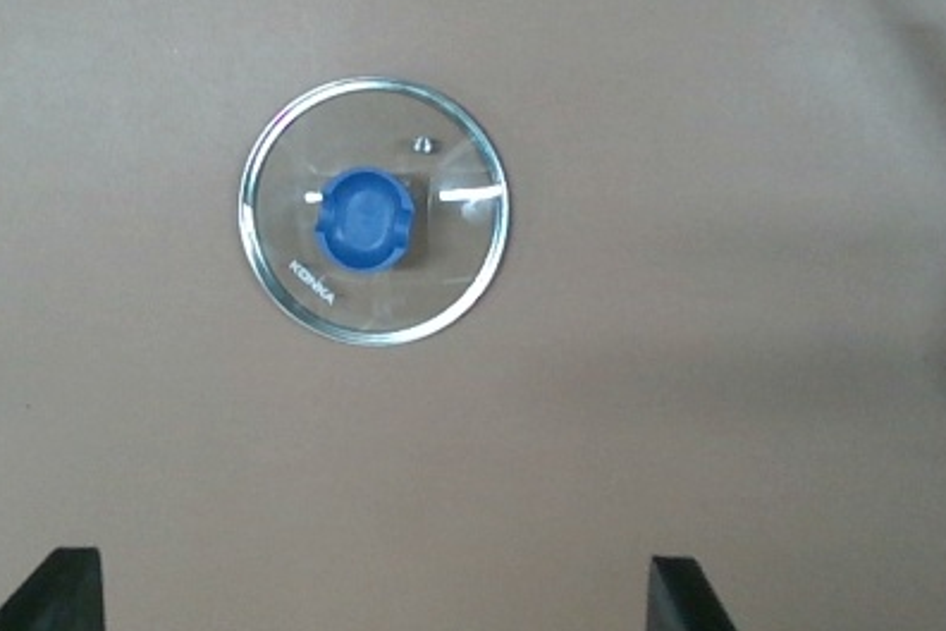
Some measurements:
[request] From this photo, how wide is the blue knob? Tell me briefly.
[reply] Around 0.053 meters, I'd say.
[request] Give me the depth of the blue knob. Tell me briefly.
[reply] The blue knob sits about 0.541 meters away.
